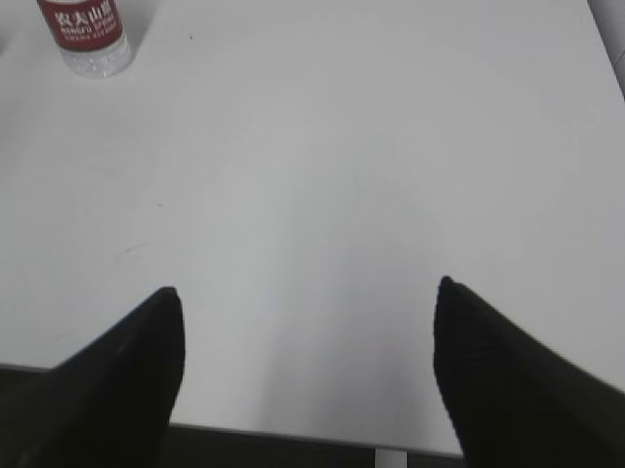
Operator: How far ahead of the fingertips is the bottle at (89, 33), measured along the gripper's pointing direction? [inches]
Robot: Approx. 14.3 inches
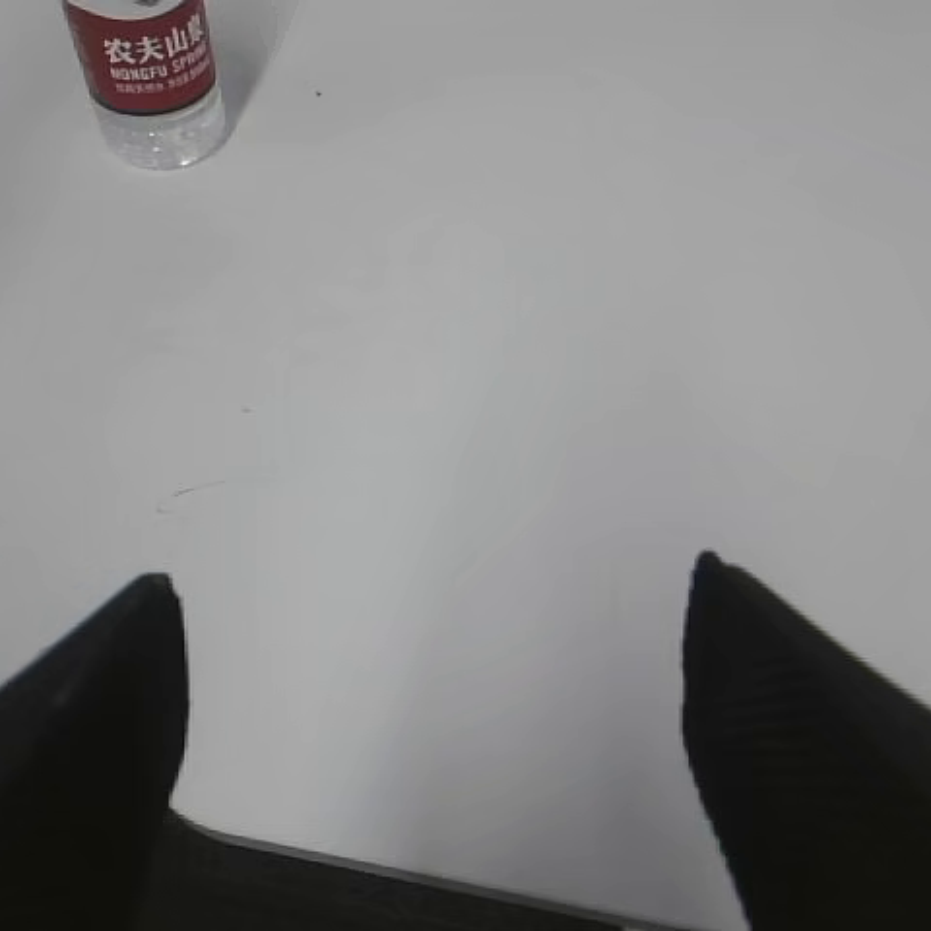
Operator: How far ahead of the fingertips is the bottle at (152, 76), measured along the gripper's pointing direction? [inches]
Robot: Approx. 15.3 inches
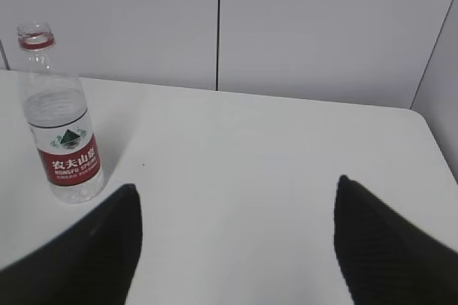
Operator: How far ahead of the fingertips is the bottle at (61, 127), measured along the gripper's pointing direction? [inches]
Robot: Approx. 10.7 inches
